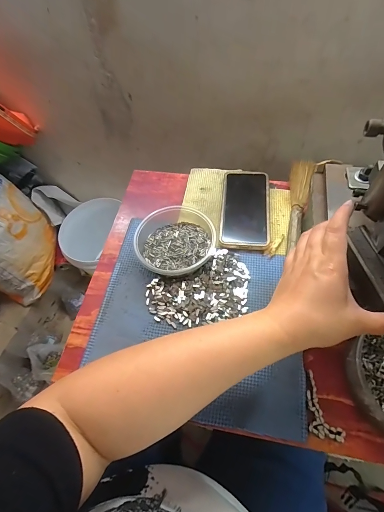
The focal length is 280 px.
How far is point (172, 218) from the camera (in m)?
0.387
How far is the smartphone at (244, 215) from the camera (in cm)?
45.7
